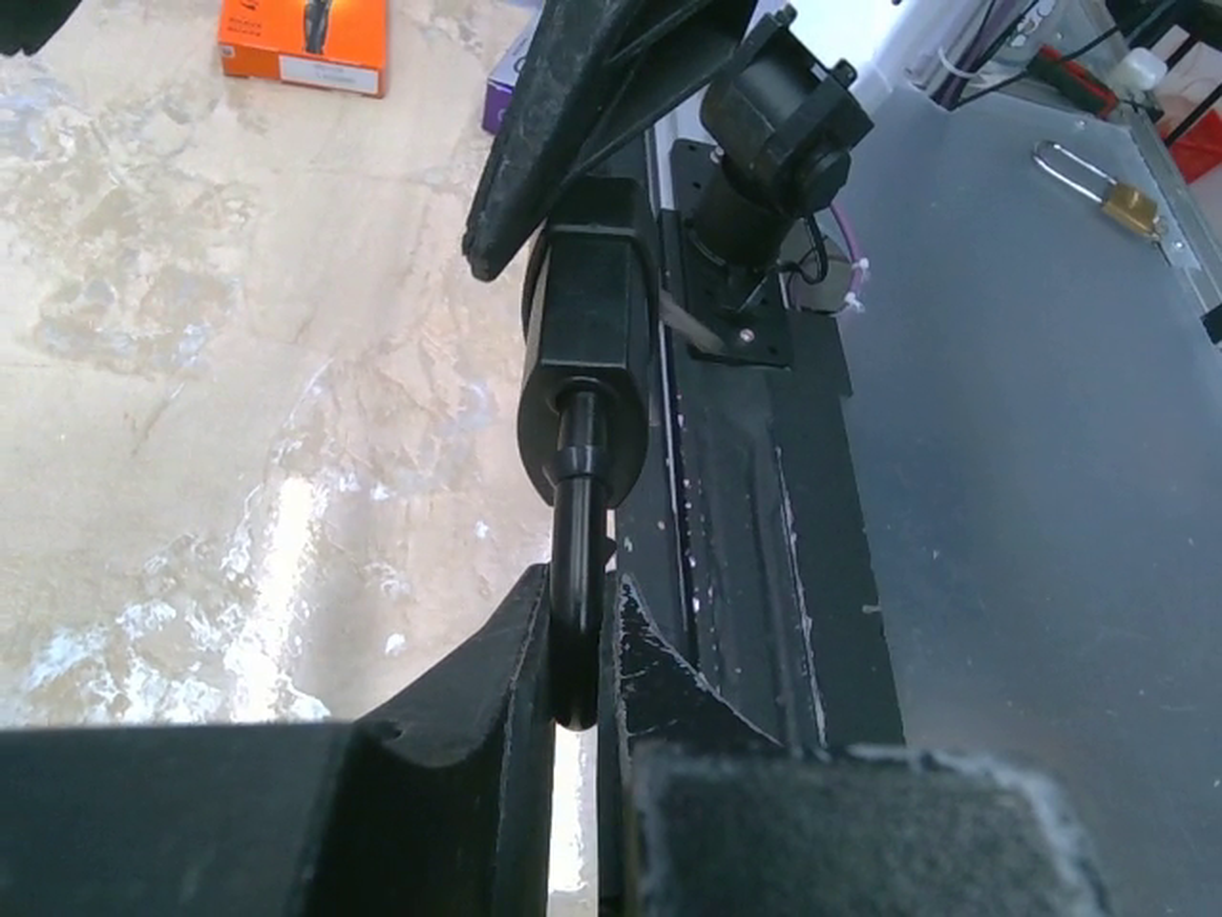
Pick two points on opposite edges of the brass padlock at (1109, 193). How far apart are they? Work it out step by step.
True span ≈ 13.4 cm
Edges: (1037, 145), (1159, 227)
Span in pixels = sqrt((1159 - 1037)^2 + (227 - 145)^2) = 147 px
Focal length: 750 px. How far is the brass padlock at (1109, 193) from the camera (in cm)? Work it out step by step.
Depth = focal length * true span / span in pixels = 750 * 13.4 / 147 = 68.4 cm
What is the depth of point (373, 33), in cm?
49.9
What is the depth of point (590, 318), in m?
0.134
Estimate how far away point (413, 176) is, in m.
0.479
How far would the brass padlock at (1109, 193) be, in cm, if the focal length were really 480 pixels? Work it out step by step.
Depth = focal length * true span / span in pixels = 480 * 13.4 / 147 = 43.8 cm
